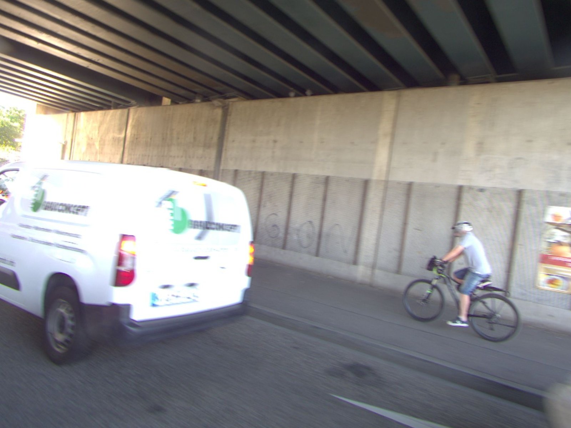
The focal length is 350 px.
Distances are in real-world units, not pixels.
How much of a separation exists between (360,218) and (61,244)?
6368mm

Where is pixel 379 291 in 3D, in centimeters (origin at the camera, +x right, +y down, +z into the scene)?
(211, 168, 771)

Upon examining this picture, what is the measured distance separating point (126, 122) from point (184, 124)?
3607 millimetres

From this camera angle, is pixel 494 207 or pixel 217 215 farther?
pixel 494 207

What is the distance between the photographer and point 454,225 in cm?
715

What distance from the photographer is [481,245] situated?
16.9ft

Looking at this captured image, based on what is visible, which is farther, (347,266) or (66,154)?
(66,154)

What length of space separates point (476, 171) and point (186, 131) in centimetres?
917

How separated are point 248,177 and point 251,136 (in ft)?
3.85

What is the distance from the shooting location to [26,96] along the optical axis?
1748 centimetres

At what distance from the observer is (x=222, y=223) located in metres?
3.75

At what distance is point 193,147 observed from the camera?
1200cm

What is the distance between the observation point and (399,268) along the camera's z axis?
7.73 metres

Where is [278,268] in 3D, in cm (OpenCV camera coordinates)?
(-18, 136, 914)

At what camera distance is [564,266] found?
604 centimetres

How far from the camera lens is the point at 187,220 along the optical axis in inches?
133

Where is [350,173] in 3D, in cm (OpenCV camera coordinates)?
(161, -95, 862)

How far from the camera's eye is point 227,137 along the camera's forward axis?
11.2m

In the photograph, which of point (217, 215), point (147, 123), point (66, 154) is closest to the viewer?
point (217, 215)

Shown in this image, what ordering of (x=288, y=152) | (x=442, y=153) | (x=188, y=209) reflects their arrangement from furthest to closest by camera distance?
(x=288, y=152) > (x=442, y=153) > (x=188, y=209)

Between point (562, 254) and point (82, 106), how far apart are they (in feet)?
63.0

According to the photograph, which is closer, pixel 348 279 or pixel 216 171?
pixel 348 279

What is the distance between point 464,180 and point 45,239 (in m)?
7.08
